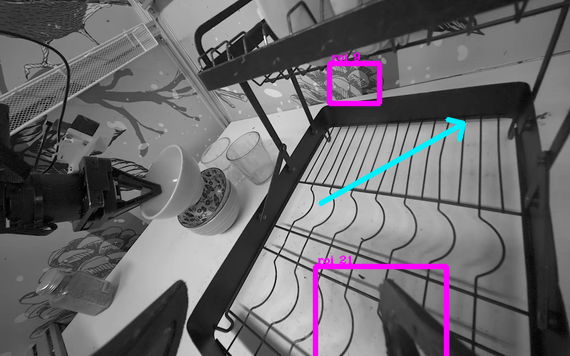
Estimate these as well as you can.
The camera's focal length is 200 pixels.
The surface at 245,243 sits 28.5 cm from the camera.
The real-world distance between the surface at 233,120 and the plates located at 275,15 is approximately 74.9 cm.
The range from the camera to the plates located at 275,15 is 13.2 cm.
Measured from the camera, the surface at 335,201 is 30.3 cm away.
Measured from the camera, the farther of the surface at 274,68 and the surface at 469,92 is the surface at 469,92.
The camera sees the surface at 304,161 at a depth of 38.3 cm.
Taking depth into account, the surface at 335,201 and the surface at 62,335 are 65.4 cm apart.
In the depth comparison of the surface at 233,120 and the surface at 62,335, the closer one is the surface at 62,335.
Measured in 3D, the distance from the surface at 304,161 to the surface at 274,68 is 24.3 cm.
